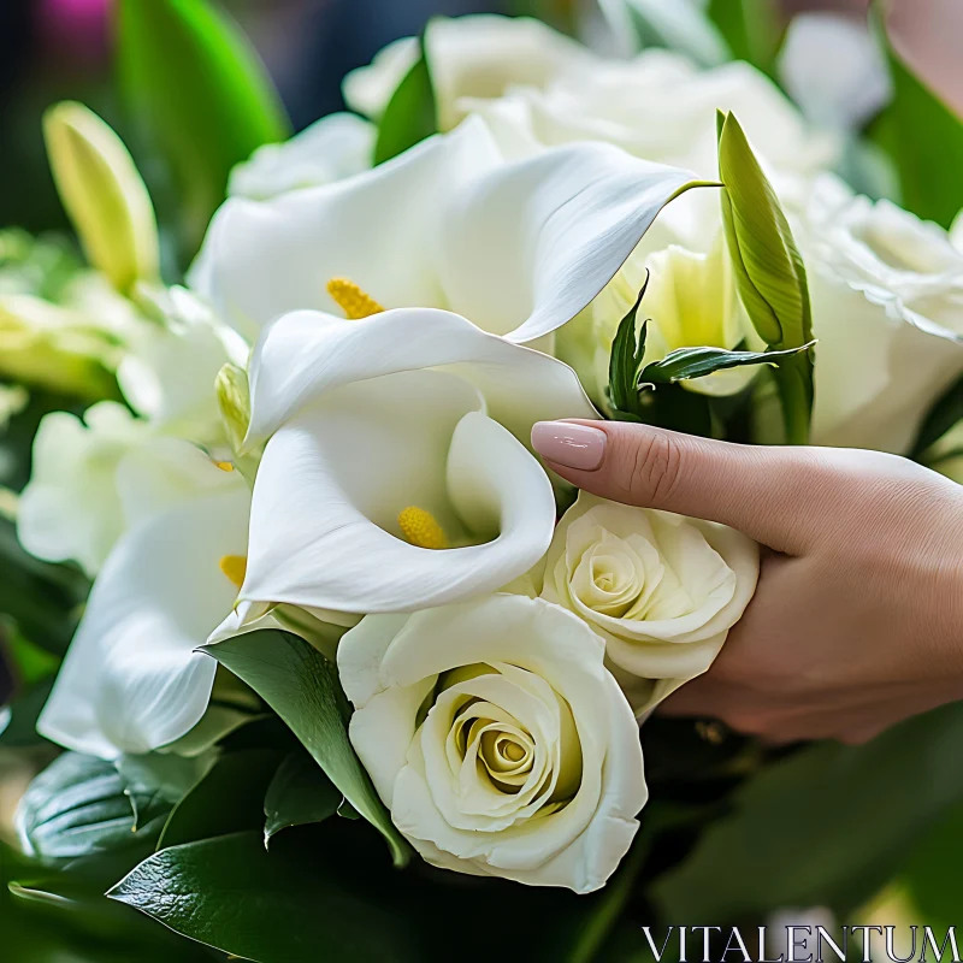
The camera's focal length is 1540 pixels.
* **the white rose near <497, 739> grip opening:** 6.0 centimeters.
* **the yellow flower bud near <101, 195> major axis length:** 4.7 centimeters.
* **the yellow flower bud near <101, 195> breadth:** 2.0 centimeters.
